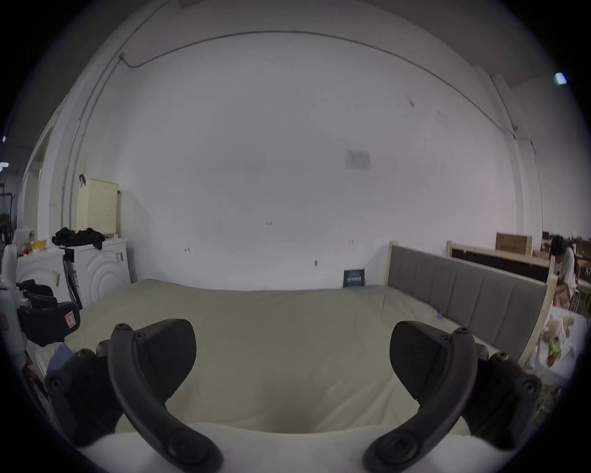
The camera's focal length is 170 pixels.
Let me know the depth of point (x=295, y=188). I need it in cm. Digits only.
122.4

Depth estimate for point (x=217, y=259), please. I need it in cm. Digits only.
119.6

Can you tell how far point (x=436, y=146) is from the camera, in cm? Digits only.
131.2

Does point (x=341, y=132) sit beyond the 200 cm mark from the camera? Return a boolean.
False

